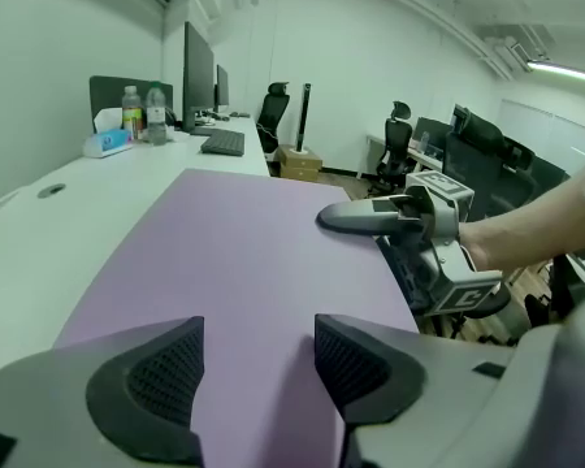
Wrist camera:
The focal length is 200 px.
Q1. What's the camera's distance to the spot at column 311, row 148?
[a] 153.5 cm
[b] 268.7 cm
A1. [b]

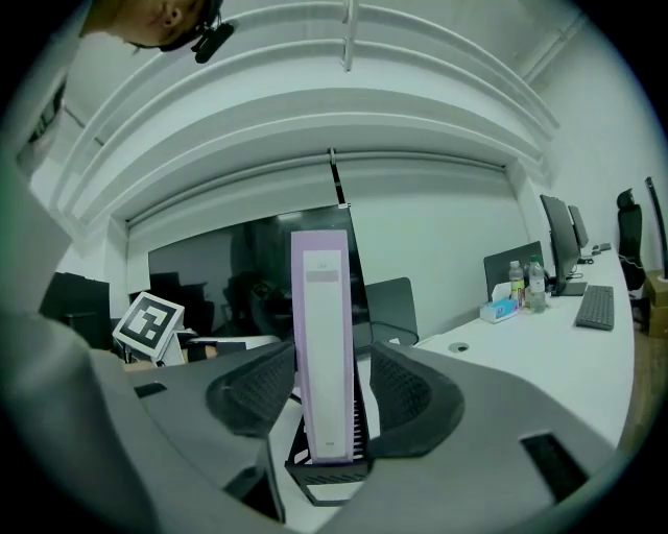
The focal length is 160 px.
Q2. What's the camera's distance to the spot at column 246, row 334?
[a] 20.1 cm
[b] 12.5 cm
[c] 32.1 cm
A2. [c]

